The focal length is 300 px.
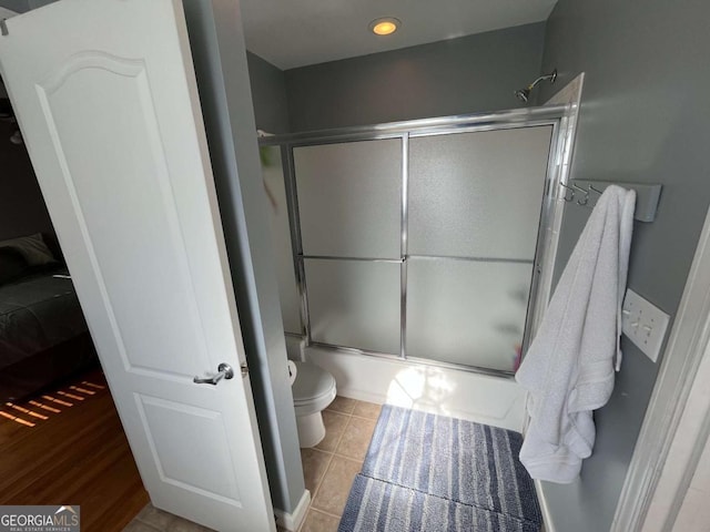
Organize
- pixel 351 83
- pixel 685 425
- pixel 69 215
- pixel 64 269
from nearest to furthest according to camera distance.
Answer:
1. pixel 685 425
2. pixel 69 215
3. pixel 351 83
4. pixel 64 269

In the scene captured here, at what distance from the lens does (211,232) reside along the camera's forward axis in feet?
2.77

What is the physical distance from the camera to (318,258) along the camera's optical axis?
2139 mm

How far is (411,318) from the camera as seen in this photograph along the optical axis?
2.03 metres

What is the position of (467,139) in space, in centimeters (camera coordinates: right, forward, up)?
(61, 160, 68)

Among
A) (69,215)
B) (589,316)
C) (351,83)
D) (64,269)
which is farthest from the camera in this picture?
(64,269)

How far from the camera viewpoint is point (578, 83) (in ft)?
3.95

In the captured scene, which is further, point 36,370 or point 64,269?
point 64,269

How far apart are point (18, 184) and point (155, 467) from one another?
390cm

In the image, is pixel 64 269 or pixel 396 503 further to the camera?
pixel 64 269

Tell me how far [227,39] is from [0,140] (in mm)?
4176

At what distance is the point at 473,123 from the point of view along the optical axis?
1550 millimetres

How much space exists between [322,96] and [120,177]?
5.90 feet

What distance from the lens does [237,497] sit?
1222 millimetres

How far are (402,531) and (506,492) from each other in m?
0.58

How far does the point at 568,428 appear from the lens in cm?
94

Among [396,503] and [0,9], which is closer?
[0,9]

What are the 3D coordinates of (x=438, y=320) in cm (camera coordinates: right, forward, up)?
(56, 198, -37)

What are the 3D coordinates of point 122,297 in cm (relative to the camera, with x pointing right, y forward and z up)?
(-82, 105, -11)

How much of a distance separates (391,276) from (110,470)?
1986 mm

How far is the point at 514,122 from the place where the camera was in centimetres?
149

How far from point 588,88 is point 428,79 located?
1.16 meters

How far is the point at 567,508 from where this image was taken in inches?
45.1
